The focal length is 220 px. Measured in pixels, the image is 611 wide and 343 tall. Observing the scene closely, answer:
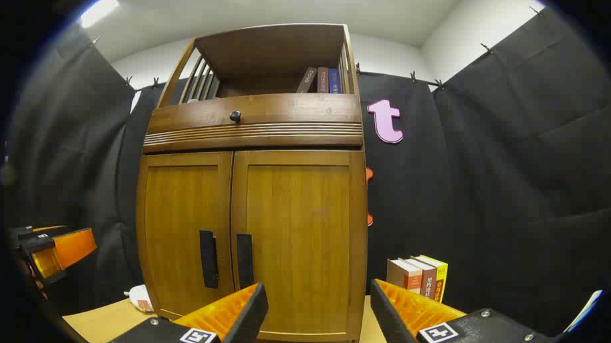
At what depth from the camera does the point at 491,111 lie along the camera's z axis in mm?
744

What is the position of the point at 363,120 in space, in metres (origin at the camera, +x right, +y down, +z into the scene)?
(0.313, -0.318, 1.096)

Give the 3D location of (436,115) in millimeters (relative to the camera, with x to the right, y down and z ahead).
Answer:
(796, -409, 1090)

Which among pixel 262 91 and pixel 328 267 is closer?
pixel 328 267

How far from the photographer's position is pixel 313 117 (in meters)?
0.489

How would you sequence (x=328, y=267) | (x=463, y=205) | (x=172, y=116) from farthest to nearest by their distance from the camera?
(x=463, y=205) > (x=172, y=116) > (x=328, y=267)

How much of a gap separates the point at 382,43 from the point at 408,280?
2617 mm

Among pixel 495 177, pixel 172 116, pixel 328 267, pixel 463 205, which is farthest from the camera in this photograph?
pixel 463 205

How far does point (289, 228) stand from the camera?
42.9 centimetres

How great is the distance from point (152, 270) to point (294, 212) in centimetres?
44.0

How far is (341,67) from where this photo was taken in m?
0.734

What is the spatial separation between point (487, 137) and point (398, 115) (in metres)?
0.532

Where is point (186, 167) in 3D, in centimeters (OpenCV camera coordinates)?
(-29.0, -1.6, 46.5)

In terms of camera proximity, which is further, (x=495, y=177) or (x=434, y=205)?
(x=434, y=205)

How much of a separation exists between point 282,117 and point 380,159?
2.289ft

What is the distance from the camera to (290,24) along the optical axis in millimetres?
626

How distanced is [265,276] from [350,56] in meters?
0.732

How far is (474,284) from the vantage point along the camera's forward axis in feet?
2.147

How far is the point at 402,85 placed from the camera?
3.852ft

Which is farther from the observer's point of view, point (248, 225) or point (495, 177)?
point (495, 177)

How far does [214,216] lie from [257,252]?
131 mm

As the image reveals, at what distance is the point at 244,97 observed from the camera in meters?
0.512

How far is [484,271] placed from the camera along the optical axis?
636 millimetres
